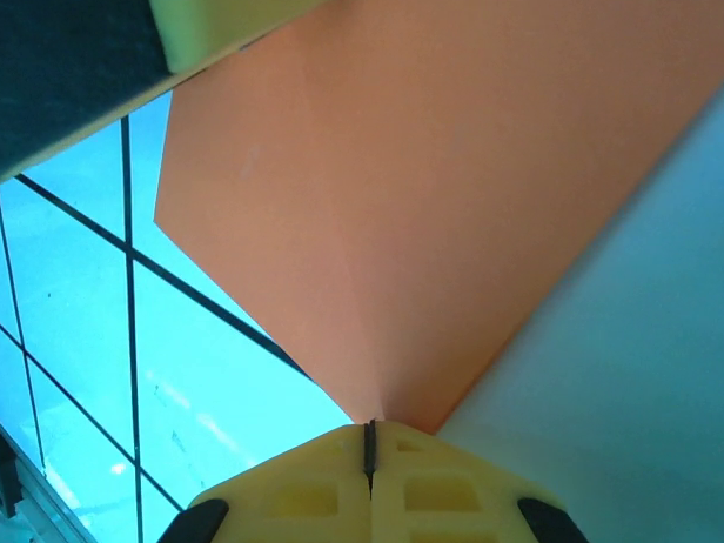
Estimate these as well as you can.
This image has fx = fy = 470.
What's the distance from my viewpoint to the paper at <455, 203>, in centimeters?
Maybe 8 centimeters.
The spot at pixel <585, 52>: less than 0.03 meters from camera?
no
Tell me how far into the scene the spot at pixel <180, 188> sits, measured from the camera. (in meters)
Approximately 0.12 meters.
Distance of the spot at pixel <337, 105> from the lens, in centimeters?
9 centimeters or so.
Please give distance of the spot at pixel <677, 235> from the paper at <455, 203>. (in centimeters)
Around 3 centimeters, point to point.
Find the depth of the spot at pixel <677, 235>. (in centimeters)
I'd say 6 centimeters.
